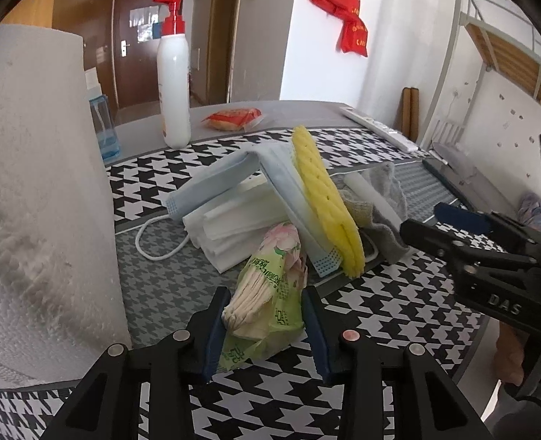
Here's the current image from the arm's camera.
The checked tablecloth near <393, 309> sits 14 centimeters from the camera.
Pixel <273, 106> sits 42 centimeters from the camera.
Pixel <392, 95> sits 162 centimeters from the camera.
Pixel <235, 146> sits 28 centimeters from the camera.
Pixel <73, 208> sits 8 centimeters from the camera.
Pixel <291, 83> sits 120 centimeters from the camera.
